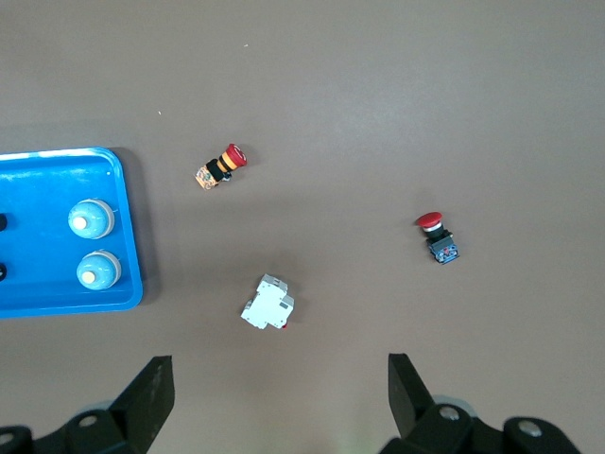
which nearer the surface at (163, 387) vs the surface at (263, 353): surface at (163, 387)
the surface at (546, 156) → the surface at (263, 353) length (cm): 56.4
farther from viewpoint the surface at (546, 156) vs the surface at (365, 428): surface at (365, 428)
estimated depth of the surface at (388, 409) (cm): 66.1
